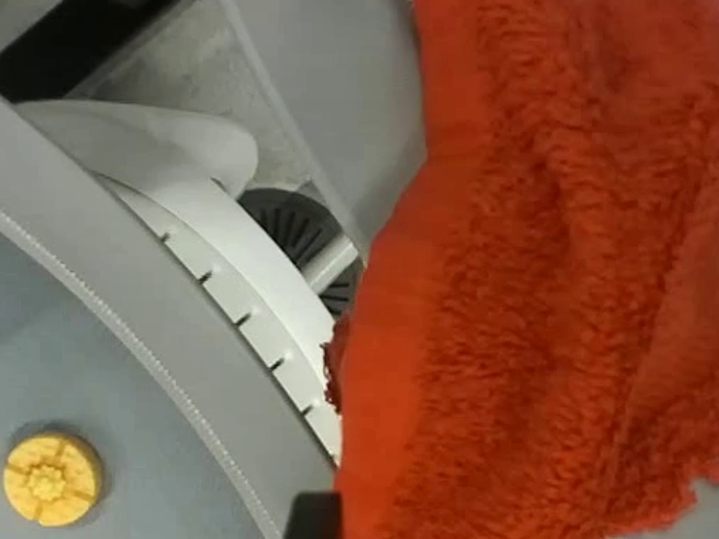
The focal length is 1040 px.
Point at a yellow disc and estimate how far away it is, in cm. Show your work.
Location: (54, 464)
Opposite edges: (3, 479), (101, 479)
Apparent span = 101 - 3 = 98 px
True span ≈ 7.4 cm
Depth = focal length * true span / apparent span = 1040 * 7.4 / 98 = 78.5 cm
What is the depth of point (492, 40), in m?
0.214
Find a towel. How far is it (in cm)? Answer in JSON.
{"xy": [565, 346], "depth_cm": 20.6}
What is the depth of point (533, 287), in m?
0.210
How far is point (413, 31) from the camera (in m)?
0.240
